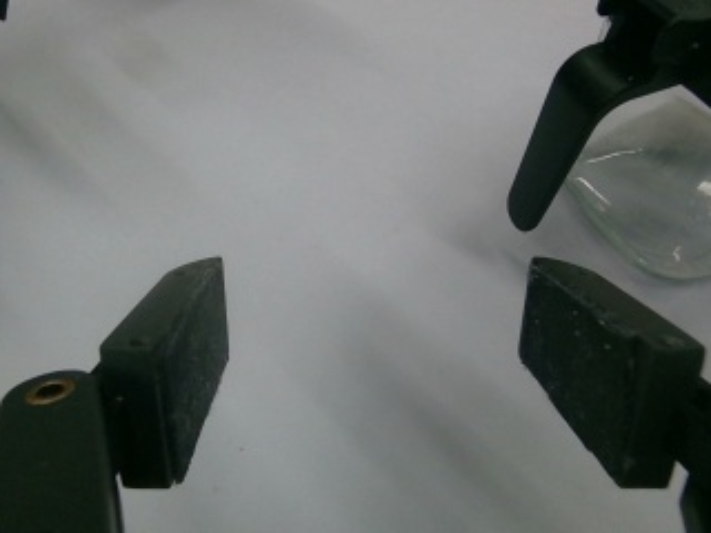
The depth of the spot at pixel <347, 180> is 0.20 meters.
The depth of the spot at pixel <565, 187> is 0.19 meters.
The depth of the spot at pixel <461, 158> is 0.20 meters.
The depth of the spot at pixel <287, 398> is 0.15 meters.
